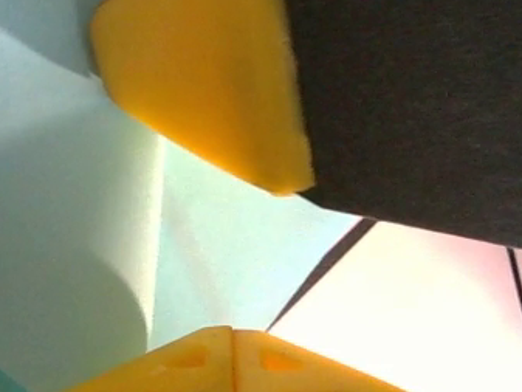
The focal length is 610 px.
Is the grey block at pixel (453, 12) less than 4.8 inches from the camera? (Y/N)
Y
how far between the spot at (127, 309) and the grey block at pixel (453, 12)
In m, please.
Around 0.068 meters, point to point.
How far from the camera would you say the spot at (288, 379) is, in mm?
Estimated at 77 millimeters.
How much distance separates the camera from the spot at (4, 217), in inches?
It's roughly 3.4 inches from the lens.
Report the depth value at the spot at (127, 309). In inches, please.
It's 4.0 inches away.
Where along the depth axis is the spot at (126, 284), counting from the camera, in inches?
Approximately 4.0 inches.
